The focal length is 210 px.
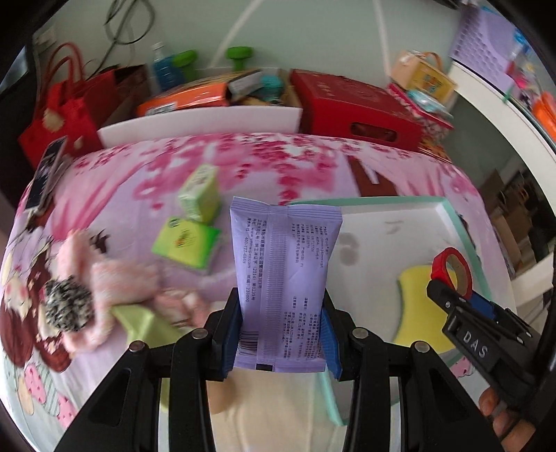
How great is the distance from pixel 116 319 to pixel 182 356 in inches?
5.94

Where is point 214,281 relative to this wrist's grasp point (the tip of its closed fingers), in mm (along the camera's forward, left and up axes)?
(76, 63, -8)

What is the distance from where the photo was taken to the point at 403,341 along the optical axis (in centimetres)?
16.4

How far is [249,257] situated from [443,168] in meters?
0.536

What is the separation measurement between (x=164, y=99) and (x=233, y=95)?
155 mm

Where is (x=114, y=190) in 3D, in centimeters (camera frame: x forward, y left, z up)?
(24.4, 24.2, 7.2)

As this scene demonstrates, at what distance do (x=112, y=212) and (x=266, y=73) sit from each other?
1.827 feet

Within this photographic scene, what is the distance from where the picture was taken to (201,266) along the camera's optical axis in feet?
0.636

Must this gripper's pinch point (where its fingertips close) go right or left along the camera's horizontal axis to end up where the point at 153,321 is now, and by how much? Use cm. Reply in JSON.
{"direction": "left", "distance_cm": 10.0}

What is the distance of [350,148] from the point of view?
347 millimetres

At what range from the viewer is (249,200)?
0.391 ft

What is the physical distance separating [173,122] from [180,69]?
10.64 inches

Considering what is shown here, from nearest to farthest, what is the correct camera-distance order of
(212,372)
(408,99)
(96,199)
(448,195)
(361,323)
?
(212,372) → (361,323) → (96,199) → (448,195) → (408,99)

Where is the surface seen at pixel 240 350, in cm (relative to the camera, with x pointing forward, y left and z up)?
(10.1, 1.9, -5.9)

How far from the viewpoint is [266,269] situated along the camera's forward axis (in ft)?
0.337

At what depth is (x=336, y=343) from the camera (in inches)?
2.99

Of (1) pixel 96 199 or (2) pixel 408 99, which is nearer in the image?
(1) pixel 96 199

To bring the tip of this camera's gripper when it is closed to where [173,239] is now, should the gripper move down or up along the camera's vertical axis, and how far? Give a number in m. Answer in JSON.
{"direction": "up", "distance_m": 0.035}

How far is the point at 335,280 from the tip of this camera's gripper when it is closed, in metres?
0.110

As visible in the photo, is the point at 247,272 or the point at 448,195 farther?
the point at 448,195

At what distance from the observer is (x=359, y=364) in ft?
0.211

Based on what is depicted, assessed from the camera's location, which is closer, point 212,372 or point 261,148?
point 212,372

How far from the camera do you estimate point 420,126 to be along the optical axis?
16.79 inches

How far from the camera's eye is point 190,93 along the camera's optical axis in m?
0.301

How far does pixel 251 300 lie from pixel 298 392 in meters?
0.130

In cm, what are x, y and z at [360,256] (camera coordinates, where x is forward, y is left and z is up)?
(23.9, -9.9, -2.0)

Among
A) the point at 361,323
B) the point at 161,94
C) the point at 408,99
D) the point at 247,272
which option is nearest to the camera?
the point at 247,272
